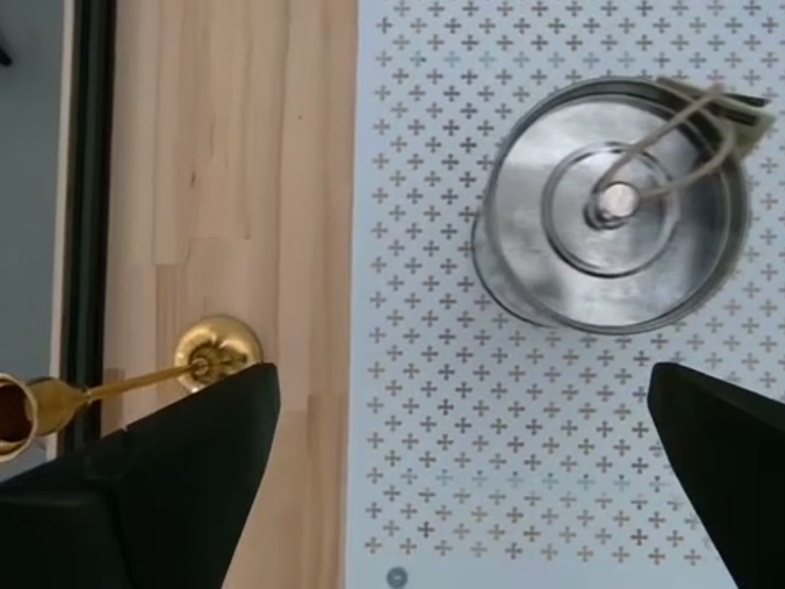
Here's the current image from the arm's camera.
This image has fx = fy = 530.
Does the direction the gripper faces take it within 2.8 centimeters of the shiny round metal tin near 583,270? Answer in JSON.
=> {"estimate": false}
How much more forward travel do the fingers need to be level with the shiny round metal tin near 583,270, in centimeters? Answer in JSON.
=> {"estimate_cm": 5.5}
